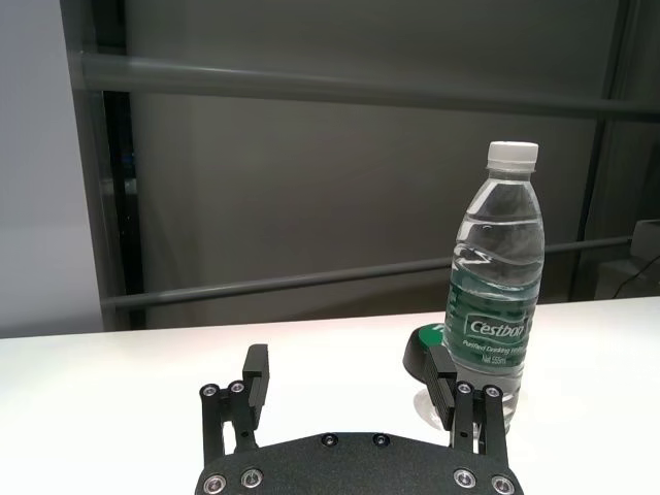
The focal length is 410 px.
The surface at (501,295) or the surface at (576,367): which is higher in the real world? the surface at (501,295)
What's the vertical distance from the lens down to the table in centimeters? 22.4 centimetres
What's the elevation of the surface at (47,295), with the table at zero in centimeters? 4.2 centimetres
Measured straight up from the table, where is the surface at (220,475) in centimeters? 14.4 centimetres
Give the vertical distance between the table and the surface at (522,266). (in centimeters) 14.5 centimetres
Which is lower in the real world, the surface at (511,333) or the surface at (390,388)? the surface at (390,388)
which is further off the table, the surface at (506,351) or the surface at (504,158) the surface at (504,158)
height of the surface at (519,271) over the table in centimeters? 14.1 centimetres
